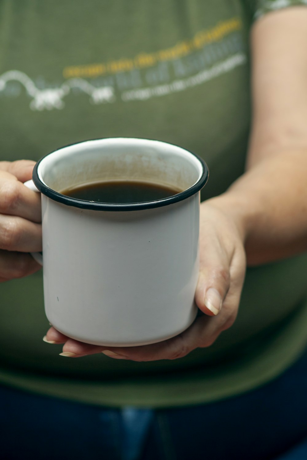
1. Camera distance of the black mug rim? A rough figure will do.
34 centimetres
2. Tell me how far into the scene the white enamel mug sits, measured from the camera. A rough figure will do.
35 centimetres
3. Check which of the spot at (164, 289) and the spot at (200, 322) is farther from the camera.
the spot at (200, 322)
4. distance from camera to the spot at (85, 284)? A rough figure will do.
36 centimetres
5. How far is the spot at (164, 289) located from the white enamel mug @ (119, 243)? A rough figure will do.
4 centimetres
